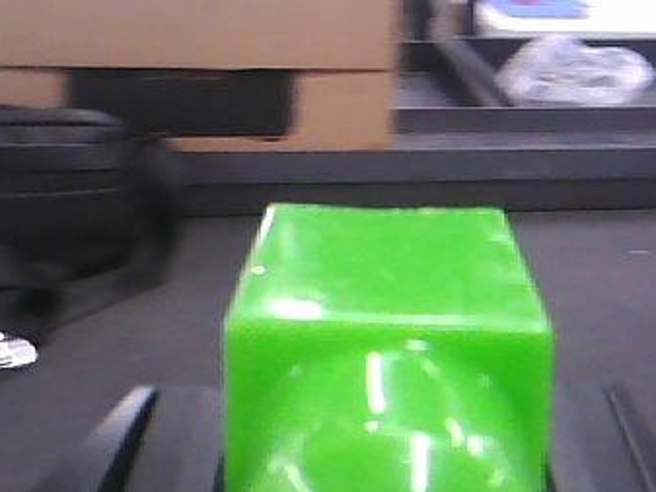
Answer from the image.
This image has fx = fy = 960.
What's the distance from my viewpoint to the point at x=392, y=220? 12.2 centimetres
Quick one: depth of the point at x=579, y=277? 93.3 centimetres
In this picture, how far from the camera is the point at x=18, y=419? 70.6 centimetres
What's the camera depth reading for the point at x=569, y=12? 225.1 centimetres
